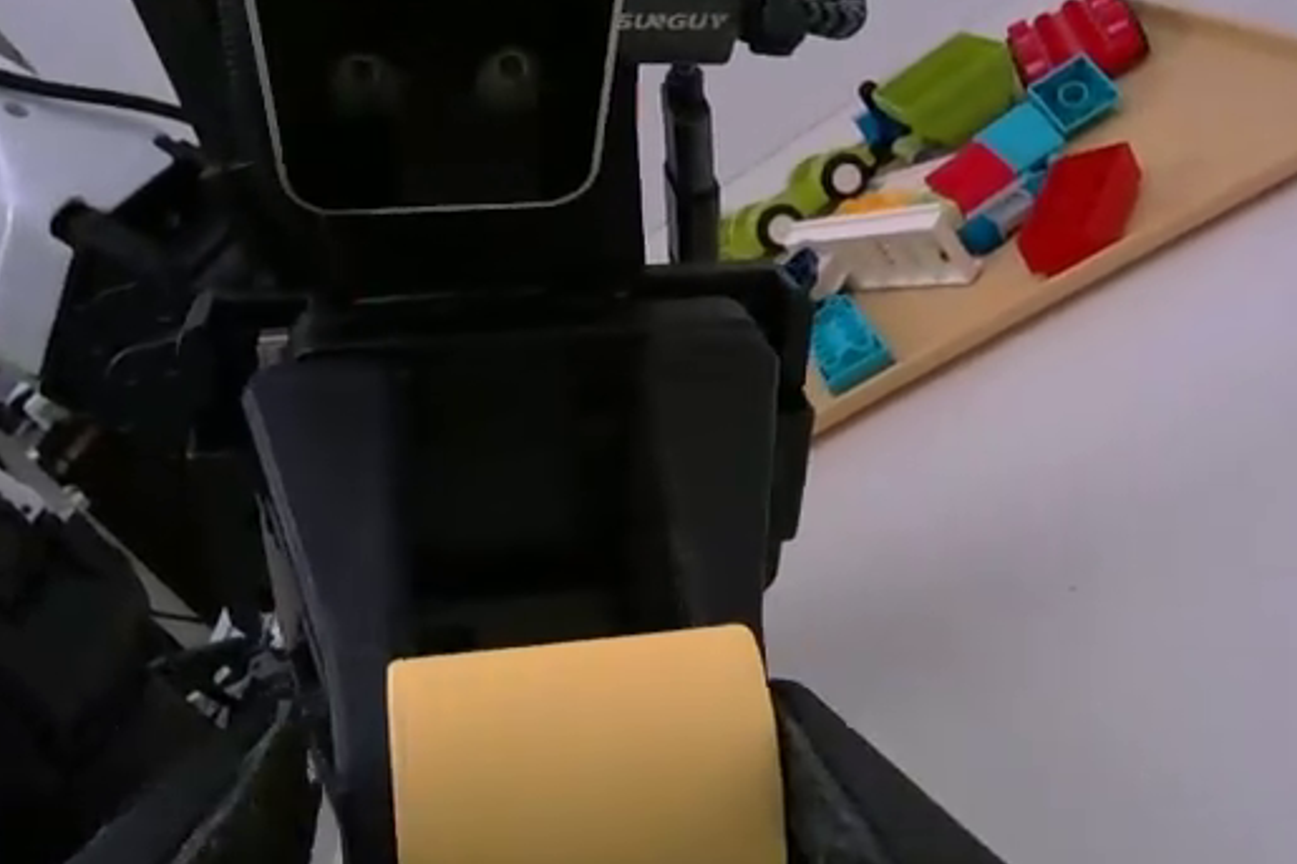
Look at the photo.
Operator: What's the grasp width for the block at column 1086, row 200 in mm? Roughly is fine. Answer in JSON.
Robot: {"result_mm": 39}
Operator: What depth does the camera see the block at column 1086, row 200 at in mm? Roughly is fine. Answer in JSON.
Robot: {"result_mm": 423}
